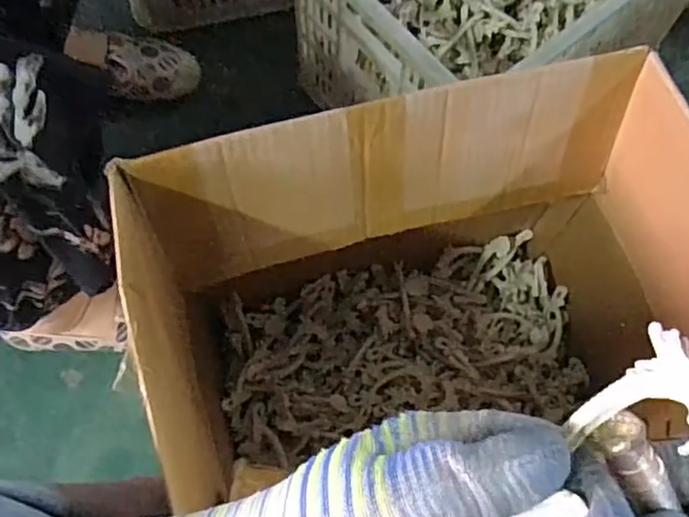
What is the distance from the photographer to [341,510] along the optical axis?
0.184 m

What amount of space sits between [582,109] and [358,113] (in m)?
0.178

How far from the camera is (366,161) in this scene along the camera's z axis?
1.529 feet

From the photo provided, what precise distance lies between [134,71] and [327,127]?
492 millimetres

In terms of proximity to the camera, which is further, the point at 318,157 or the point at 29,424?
the point at 29,424

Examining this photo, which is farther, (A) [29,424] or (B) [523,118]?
(A) [29,424]

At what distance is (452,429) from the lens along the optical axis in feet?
0.686

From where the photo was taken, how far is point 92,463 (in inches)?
28.37

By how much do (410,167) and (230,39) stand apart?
55.3 cm

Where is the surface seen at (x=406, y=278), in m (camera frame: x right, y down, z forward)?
(0.069, 0.023, 0.693)

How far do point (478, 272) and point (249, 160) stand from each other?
38.1 cm

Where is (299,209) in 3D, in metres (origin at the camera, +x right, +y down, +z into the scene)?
(-0.034, -0.038, 0.487)

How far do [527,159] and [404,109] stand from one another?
132mm

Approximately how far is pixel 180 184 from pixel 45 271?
0.131 meters

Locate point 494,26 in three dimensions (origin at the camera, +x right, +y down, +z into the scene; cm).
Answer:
(17.9, -27.6, 75.1)

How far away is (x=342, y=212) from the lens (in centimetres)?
50.4

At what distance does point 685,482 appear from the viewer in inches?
8.32

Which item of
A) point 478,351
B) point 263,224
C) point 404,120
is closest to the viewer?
point 404,120

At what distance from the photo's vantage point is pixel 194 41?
893mm

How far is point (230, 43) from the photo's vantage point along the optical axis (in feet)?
3.048

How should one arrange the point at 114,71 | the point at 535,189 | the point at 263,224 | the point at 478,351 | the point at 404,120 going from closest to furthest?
1. the point at 404,120
2. the point at 263,224
3. the point at 535,189
4. the point at 478,351
5. the point at 114,71

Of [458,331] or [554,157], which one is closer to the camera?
[554,157]

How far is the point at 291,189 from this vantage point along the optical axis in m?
0.465
